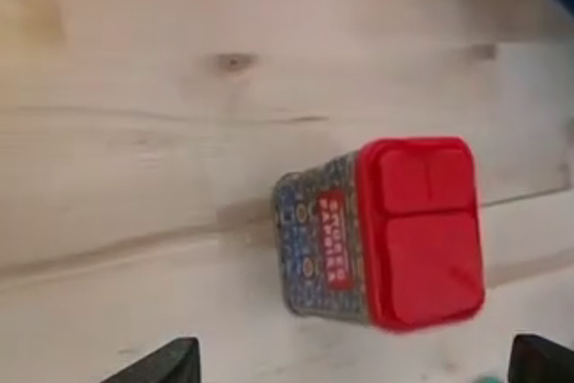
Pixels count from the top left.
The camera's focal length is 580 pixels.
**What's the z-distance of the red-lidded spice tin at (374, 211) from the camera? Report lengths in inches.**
roughly 7.4 inches

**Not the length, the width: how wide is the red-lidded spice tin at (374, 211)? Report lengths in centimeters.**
roughly 6.1 centimeters

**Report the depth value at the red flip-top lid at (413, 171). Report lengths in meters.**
roughly 0.192 meters

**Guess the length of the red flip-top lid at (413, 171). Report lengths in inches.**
roughly 2.5 inches

